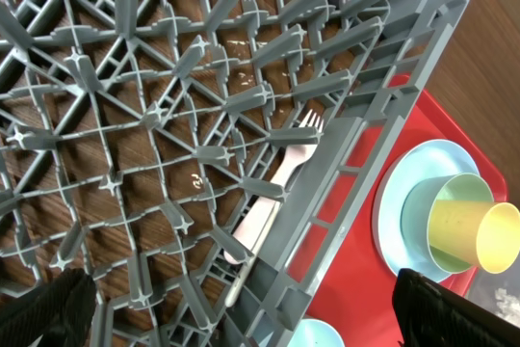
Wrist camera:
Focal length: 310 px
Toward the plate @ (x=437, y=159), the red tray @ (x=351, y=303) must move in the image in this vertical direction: up.
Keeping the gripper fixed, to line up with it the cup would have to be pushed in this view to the left.
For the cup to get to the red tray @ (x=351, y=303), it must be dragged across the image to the left.
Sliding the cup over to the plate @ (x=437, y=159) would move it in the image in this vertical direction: up.
